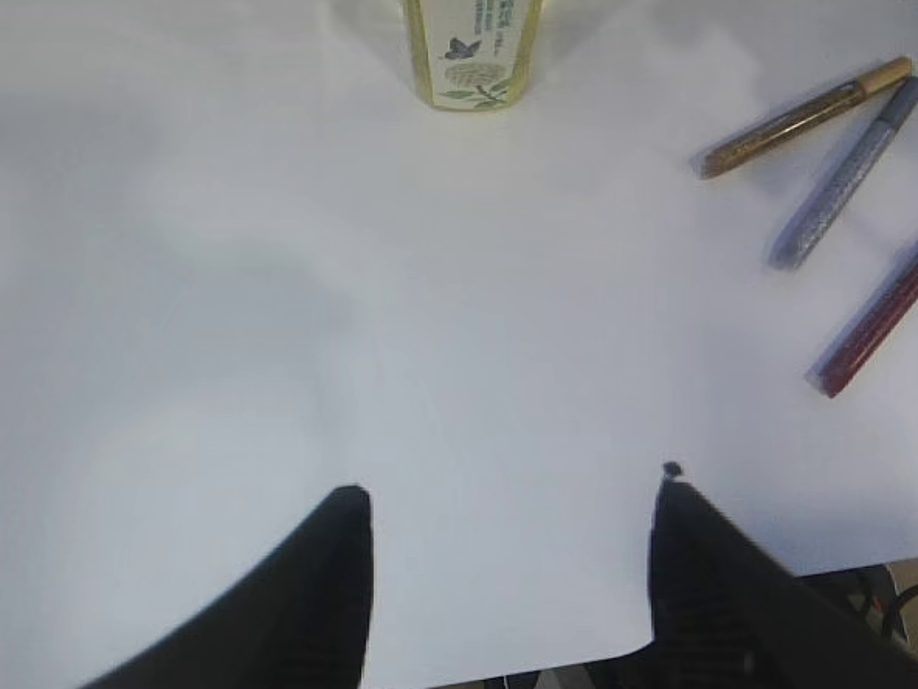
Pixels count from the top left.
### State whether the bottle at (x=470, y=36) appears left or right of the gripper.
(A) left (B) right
A

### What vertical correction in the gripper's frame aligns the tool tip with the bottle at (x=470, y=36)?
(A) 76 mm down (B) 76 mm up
B

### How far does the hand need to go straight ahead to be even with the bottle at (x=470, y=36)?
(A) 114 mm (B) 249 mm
B

